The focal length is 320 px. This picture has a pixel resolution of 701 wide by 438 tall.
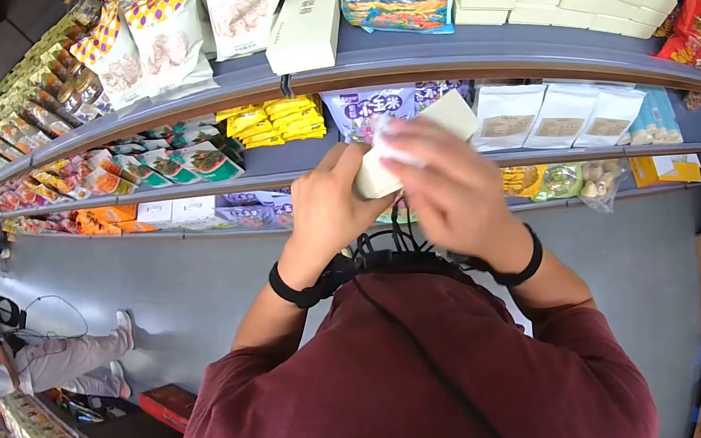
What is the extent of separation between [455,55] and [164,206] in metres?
1.365

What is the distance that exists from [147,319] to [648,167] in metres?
3.528

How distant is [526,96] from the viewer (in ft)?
2.188

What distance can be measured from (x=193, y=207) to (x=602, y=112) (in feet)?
5.157

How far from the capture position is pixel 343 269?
0.410 meters

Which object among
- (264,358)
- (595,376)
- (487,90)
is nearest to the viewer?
(595,376)

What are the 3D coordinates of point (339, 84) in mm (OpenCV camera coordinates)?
(-21, -219, 498)

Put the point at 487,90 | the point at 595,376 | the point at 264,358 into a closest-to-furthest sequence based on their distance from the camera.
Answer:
the point at 595,376 → the point at 264,358 → the point at 487,90

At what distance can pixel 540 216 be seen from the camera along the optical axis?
1.175m

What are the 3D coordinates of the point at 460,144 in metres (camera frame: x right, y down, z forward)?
(0.086, -0.058, 0.238)

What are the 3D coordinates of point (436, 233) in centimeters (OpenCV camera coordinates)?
(7.1, 1.2, 26.4)

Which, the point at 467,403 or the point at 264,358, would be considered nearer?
the point at 467,403

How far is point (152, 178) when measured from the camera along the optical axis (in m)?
0.997

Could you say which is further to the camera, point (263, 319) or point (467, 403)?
point (263, 319)

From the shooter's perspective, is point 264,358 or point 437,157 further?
point 264,358

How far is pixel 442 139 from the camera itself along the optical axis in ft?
0.777

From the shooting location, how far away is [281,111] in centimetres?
82.1

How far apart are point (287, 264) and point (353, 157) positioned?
0.141 m

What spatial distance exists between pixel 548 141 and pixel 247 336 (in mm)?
910

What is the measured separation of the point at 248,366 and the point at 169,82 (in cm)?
47.3

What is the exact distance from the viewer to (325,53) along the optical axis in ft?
1.345

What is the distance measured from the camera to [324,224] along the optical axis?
0.334 metres

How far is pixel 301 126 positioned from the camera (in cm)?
89.0
